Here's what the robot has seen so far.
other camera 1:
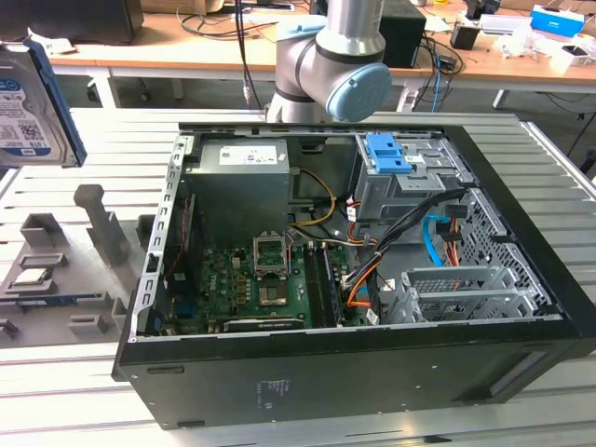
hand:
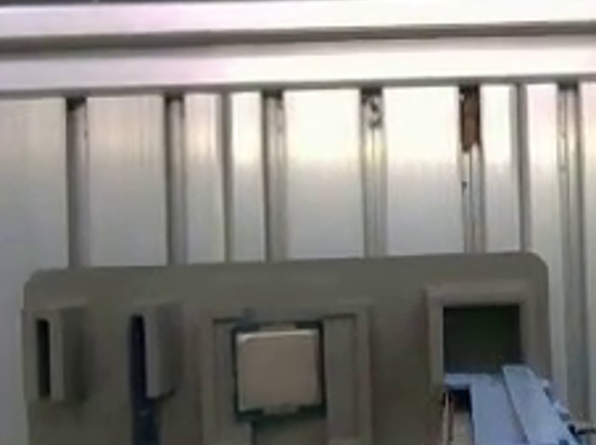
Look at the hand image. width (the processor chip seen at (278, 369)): 1.3in.
